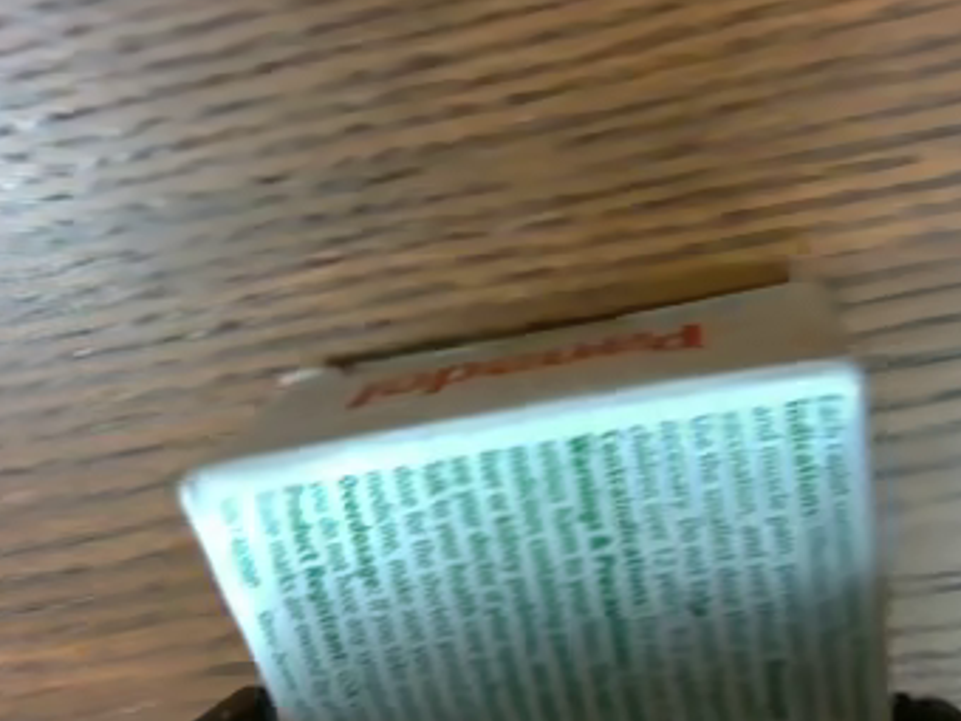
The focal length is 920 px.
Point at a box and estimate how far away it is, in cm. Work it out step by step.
Pixel: (538, 524)
Endpoints: (250, 643), (879, 592)
Apparent size = √((879 − 250)² + (643 − 592)²) = 631 px
Real size ≈ 5.3 cm
Distance from the camera = focal length × real size / apparent size = 920 × 5.3 / 631 = 7.7 cm
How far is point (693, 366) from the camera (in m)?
0.07
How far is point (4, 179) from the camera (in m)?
0.09
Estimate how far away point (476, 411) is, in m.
0.07
